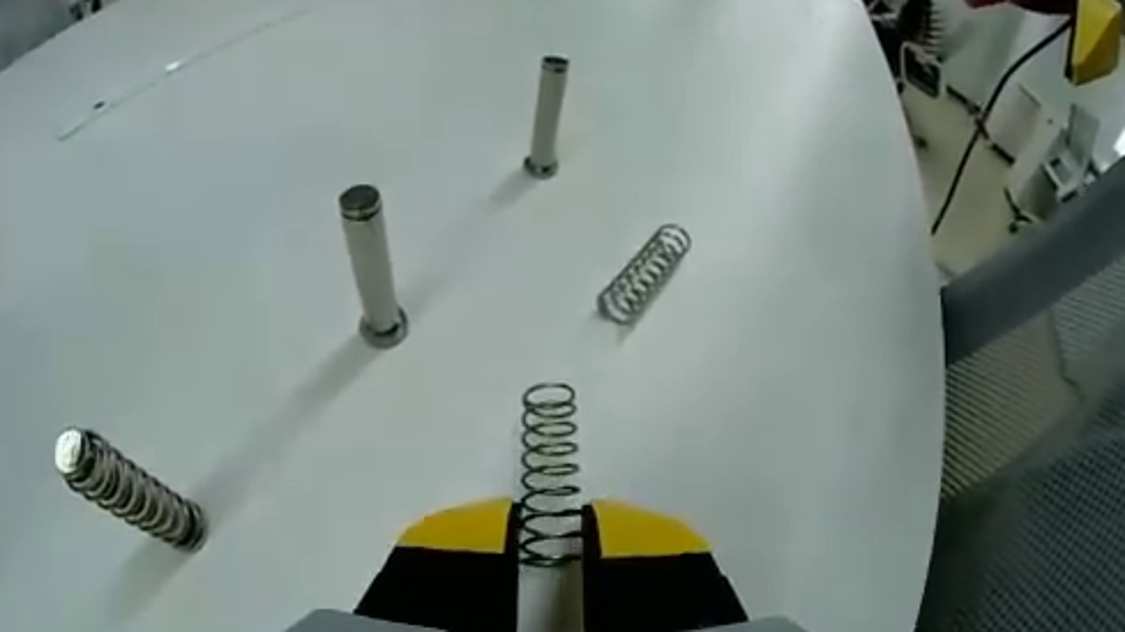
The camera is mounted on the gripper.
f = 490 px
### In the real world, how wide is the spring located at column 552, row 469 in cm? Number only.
1.7

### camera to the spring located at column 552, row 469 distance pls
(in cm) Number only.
13.6

